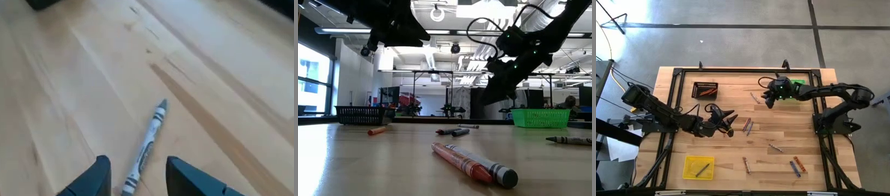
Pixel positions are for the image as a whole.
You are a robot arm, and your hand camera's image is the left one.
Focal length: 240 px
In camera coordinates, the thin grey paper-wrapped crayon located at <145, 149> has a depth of 8 in.
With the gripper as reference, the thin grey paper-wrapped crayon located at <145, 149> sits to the right.
